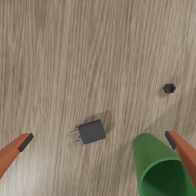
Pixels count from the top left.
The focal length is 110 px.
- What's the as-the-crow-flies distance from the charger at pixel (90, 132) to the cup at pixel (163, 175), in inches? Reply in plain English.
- Roughly 5.0 inches in a straight line.
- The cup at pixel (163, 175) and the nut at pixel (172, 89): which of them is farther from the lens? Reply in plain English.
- That's the nut.
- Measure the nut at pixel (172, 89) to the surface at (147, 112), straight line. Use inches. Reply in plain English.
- Roughly 2.2 inches in a straight line.
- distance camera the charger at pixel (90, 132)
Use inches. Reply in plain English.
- 7.3 inches or so.
